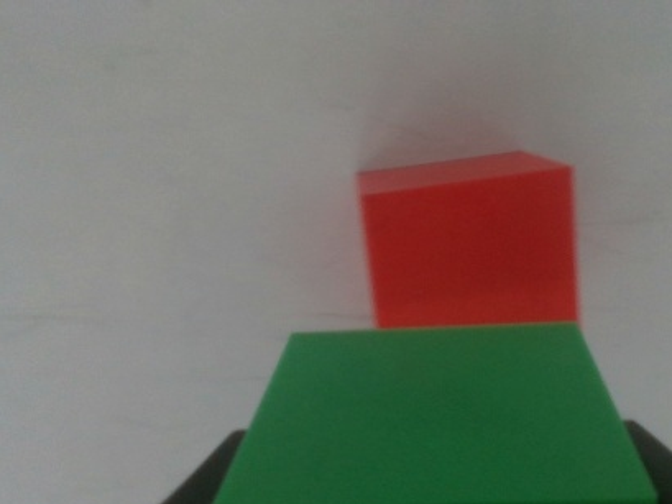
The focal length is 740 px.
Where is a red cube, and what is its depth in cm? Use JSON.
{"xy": [472, 242], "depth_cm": 17.0}
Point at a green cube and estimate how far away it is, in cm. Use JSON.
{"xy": [436, 460], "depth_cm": 9.7}
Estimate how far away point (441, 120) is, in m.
0.212
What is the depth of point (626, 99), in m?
0.216
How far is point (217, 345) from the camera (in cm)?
22.3
